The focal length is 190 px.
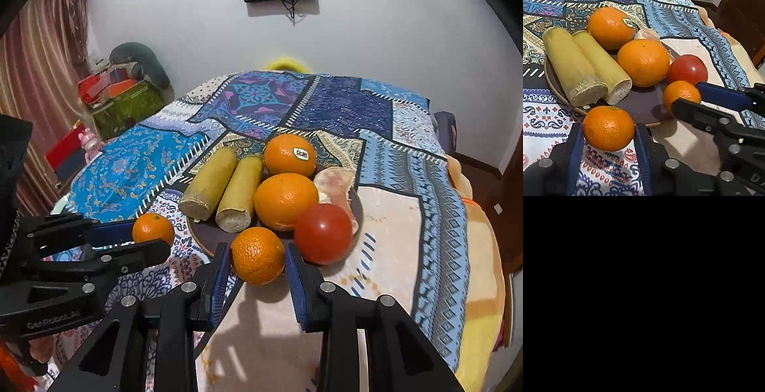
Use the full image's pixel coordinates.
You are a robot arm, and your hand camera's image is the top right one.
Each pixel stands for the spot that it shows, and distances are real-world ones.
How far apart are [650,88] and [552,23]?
0.634 feet

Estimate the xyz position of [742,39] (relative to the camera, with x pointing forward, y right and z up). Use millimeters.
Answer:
(1853, 1165, 630)

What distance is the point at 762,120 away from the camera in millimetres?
290

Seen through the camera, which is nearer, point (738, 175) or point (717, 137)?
point (738, 175)

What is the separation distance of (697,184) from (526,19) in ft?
1.039

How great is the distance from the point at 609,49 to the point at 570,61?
0.102m

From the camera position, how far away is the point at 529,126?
0.157 metres

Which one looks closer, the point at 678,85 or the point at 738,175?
the point at 738,175

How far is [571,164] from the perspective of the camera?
0.082 m

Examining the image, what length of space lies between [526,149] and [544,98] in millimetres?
61

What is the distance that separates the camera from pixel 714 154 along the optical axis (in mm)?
221

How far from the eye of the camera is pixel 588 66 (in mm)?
160

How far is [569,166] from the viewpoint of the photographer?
0.257ft

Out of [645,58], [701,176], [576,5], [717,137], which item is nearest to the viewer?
[701,176]

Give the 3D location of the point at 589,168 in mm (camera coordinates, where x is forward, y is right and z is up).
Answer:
(164, -50, -69)

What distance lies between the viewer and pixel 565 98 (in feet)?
0.552

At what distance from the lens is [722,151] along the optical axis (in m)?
0.101
